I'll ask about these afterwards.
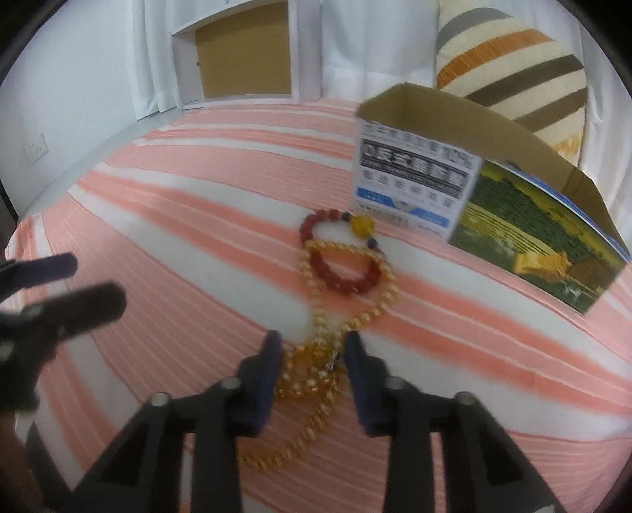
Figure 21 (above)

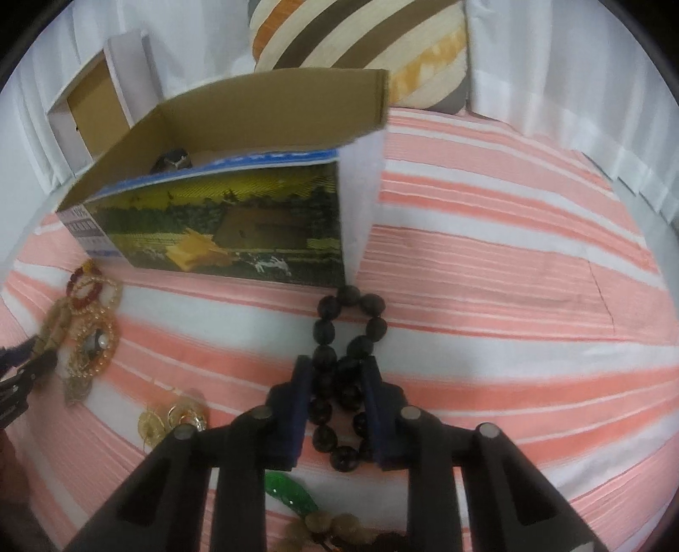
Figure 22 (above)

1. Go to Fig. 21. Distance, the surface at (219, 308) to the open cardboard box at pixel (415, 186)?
About 16.5 centimeters.
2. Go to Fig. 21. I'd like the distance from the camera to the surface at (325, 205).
About 20.8 centimeters.
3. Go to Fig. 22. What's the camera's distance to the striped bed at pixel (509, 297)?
About 14.0 centimeters.
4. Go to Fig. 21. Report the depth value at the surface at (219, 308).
About 16.6 centimeters.
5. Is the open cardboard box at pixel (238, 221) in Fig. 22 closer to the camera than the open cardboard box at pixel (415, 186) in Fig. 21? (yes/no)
Yes.
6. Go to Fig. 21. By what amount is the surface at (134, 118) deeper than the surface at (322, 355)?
About 53.4 centimeters.
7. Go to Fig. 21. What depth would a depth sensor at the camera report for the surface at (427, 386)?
About 12.0 centimeters.
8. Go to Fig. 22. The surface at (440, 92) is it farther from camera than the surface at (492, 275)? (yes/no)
Yes.
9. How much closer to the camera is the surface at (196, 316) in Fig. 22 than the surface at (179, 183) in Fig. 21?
12.7 centimeters.
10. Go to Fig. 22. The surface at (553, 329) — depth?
About 12.4 centimeters.
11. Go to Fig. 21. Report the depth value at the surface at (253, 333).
About 15.3 centimeters.
